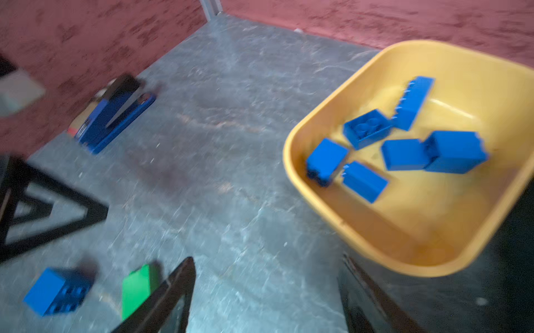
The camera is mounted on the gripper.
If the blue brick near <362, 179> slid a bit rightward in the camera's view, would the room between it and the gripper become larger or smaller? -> Larger.
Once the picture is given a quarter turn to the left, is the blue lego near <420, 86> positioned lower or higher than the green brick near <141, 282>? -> Higher.
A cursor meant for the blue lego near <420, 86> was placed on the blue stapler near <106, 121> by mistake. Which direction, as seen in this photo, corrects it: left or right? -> Right.
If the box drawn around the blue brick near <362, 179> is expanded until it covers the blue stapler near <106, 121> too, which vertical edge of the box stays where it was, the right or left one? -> Right.
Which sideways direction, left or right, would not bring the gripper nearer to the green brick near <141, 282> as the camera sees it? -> Right.
